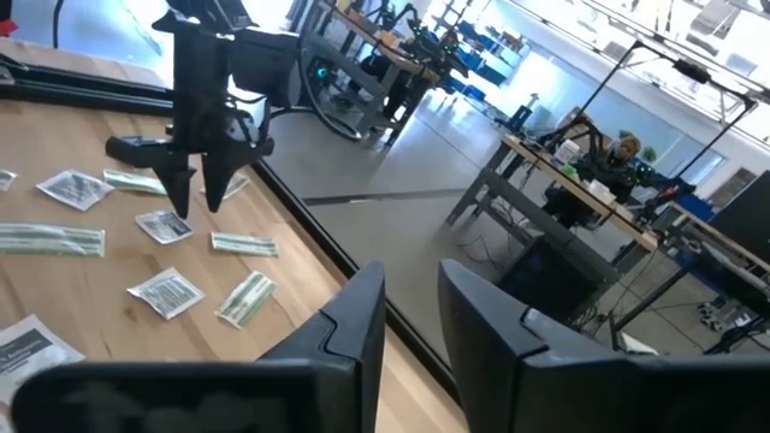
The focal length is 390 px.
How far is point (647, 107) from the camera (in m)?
3.983
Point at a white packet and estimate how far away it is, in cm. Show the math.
Position in the image: (166, 290)
Opposite edges: (153, 307), (181, 275)
Apparent span = sqrt((181 - 153)^2 + (307 - 275)^2) = 43 px
True span ≈ 4.5 cm
Depth = focal length * true span / apparent span = 390 * 4.5 / 43 = 40.8 cm
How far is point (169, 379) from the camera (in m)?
0.034
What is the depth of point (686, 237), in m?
2.756
